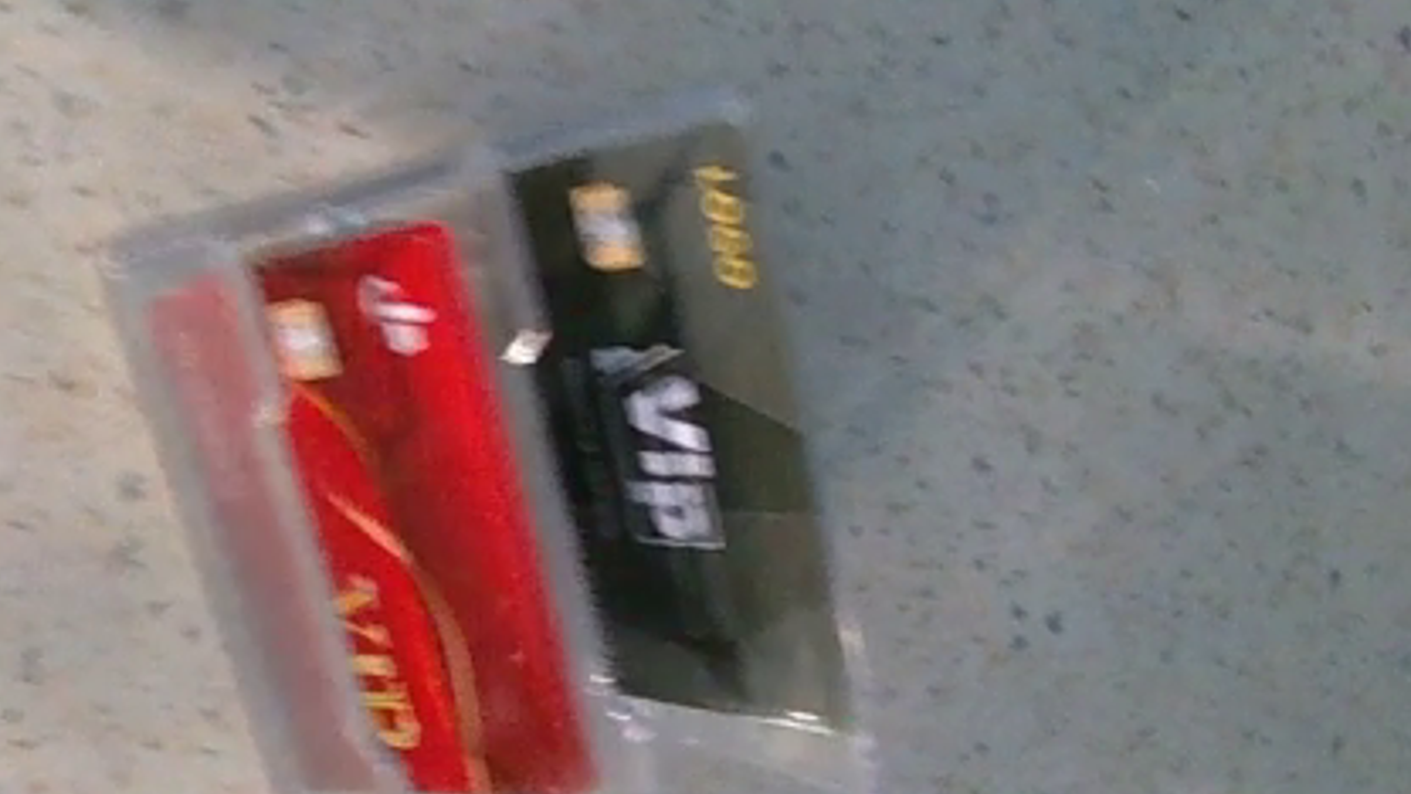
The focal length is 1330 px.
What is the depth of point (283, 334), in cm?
19.4
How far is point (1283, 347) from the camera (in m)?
0.268
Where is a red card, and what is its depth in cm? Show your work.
Location: (398, 436)
Endpoints: (350, 241), (492, 793)
Apparent size = √((492 − 350)² + (793 − 241)²) = 570 px
True size ≈ 8.5 cm
Depth = focal length × true size / apparent size = 1330 × 8.5 / 570 = 19.8 cm
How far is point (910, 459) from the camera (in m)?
0.252
